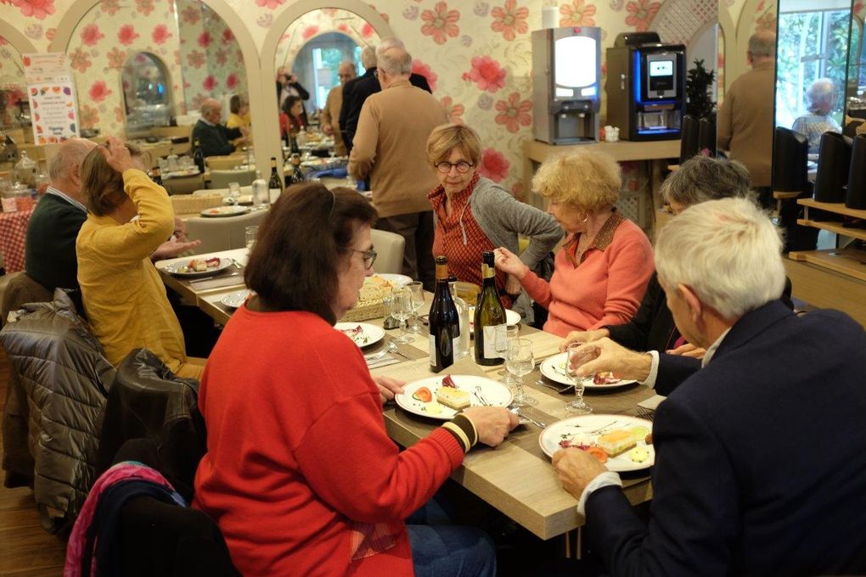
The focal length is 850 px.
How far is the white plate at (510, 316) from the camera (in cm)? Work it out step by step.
Edges: (470, 320), (521, 318)
True span ~ 16.7 cm
Span in pixels = sqrt((521 - 470)**2 + (320 - 318)**2) = 51 px
Depth = focal length * true span / span in pixels = 850 * 16.7 / 51 = 278.3 cm
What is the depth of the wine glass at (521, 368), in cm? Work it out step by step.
Edges: (523, 338), (515, 406)
True span ~ 16.6 cm
Span in pixels = sqrt((523 - 515)**2 + (406 - 338)**2) = 68 px
Depth = focal length * true span / span in pixels = 850 * 16.6 / 68 = 207.5 cm
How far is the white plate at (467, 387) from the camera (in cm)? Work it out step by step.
Edges: (396, 403), (510, 390)
True span ~ 28.6 cm
Span in pixels = sqrt((510 - 396)**2 + (403 - 390)**2) = 115 px
Depth = focal length * true span / span in pixels = 850 * 28.6 / 115 = 211.4 cm
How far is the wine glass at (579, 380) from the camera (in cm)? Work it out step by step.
Edges: (576, 342), (579, 413)
True span ~ 17.1 cm
Span in pixels = sqrt((579 - 576)**2 + (413 - 342)**2) = 71 px
Depth = focal length * true span / span in pixels = 850 * 17.1 / 71 = 204.7 cm
